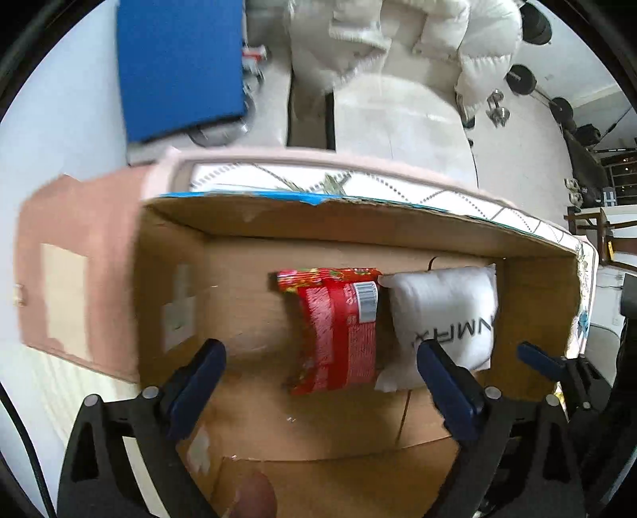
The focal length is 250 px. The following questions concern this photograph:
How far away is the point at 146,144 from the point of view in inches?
15.88

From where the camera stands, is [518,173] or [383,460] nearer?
[383,460]

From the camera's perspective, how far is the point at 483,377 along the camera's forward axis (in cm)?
23.1

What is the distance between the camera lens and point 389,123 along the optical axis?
49.8cm

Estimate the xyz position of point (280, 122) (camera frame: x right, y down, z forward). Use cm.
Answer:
(-8.6, -31.9, 45.4)

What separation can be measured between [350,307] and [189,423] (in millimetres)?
124

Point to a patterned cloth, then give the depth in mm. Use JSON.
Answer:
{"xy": [358, 183], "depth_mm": 198}

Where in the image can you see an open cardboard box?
[358,227]

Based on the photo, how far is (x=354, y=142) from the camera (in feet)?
1.585

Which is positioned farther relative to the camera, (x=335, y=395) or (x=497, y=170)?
(x=497, y=170)

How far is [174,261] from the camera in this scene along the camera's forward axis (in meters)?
0.123

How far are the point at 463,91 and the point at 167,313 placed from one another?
757 millimetres

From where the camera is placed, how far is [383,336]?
0.188 meters

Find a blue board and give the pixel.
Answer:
(179, 68)

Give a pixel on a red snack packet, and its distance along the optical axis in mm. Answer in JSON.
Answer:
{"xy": [339, 331], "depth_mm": 164}

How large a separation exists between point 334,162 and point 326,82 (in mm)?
441

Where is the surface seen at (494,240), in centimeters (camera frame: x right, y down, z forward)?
(11.8, -2.0, 13.5)

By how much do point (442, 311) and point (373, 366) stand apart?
6.9 centimetres

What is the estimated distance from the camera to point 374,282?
18.0cm

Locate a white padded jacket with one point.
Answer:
(446, 28)

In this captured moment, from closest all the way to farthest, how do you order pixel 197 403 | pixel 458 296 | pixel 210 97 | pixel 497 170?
pixel 197 403, pixel 458 296, pixel 210 97, pixel 497 170

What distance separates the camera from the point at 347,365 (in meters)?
0.169
